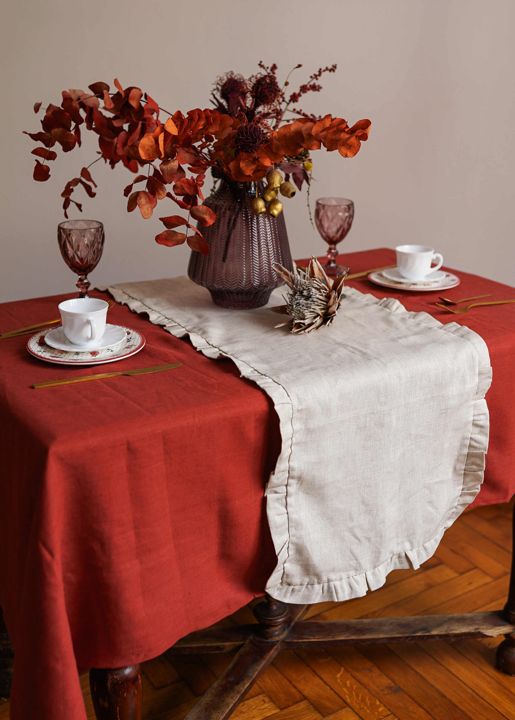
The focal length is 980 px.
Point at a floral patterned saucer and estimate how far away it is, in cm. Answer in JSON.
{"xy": [86, 354], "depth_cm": 161.0}
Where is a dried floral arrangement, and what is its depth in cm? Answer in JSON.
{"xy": [196, 142], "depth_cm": 168.1}
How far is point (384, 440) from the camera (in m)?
1.609
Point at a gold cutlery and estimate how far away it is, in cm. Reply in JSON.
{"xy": [104, 375], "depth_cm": 155.2}
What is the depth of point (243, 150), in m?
1.657
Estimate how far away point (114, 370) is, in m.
1.585
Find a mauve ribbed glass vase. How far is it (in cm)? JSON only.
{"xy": [240, 250], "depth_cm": 178.2}
